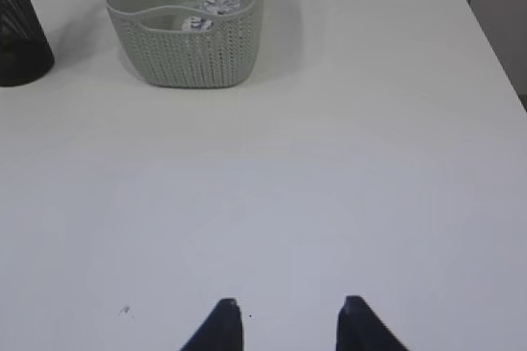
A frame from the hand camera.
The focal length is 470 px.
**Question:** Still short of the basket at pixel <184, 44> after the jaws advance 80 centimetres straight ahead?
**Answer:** No

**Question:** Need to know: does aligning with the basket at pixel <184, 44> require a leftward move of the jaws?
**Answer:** Yes

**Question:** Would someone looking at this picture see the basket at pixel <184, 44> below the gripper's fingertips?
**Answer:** No

